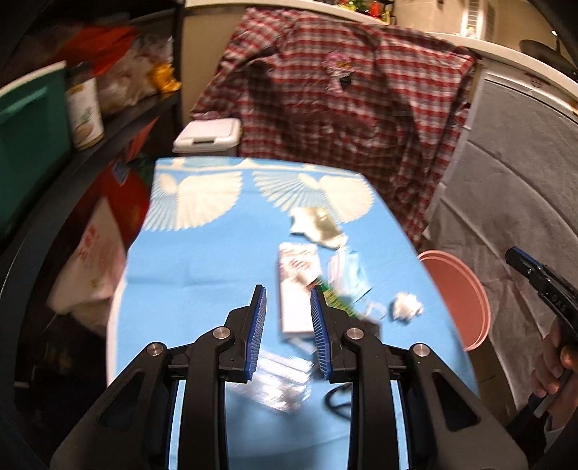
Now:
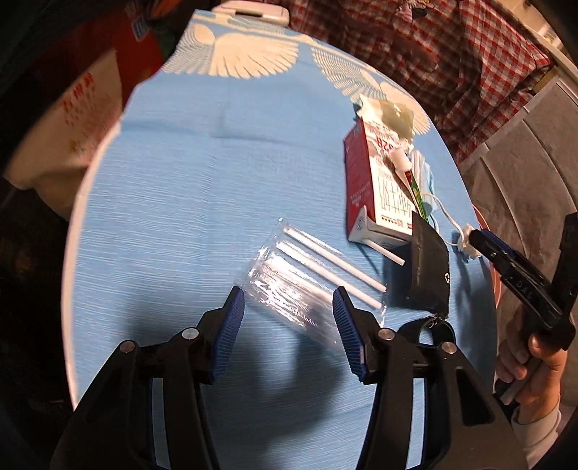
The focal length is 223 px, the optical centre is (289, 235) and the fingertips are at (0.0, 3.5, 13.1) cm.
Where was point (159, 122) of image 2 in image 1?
[148, 277]
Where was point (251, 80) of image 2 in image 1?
[206, 225]
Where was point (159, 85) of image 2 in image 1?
[143, 244]
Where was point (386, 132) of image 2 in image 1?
[301, 250]
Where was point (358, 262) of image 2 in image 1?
[286, 354]
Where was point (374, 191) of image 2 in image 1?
[283, 309]
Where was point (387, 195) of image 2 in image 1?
[296, 308]
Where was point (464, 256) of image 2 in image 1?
[403, 320]
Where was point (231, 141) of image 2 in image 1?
[195, 286]
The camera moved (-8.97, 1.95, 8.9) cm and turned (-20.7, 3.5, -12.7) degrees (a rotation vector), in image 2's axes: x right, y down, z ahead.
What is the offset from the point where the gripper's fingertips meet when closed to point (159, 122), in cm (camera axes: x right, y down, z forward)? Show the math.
Same point in image 1: (148, 277)
Lens distortion: too large to triangulate
Depth by eye ≈ 14.8 cm
Right of the camera ≈ -11.1 cm
Down from the camera ≈ -9.6 cm
From the fingertips = (right, down, depth) − fingertips = (-11.1, -9.6, 14.8) − (0.0, 3.5, 13.1) = (-11.1, -13.1, 1.7) cm
If I closed now, would that point be between the fingertips? no
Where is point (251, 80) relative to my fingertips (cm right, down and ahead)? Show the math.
Same point in image 1: (206, 225)
Lens distortion: significant, but it mostly cancels in the depth
Without the rotation = (206, 225) rotated by (20.7, -3.5, 12.7) degrees = (195, 115)
Shift in x = 195 − 251 = -56 px
Pixels from centre = 195 − 289 = -94 px
Depth = (focal length × move right − pixels from centre × move ahead) / shift = (223 × (-8.97) − (-94) × 8.9) / (-56) = (-2000.31 − (-836.6)) / (-56) = -1163.71 / (-56) = 20.8 cm
Right of the camera ≈ -4.3 cm
Down from the camera ≈ -17.9 cm
From the fingertips = (right, down, depth) − fingertips = (-4.3, -17.9, 20.8) − (0.0, 3.5, 13.1) = (-4.3, -21.4, 7.7) cm
If I closed now, would that point be between the fingertips? no
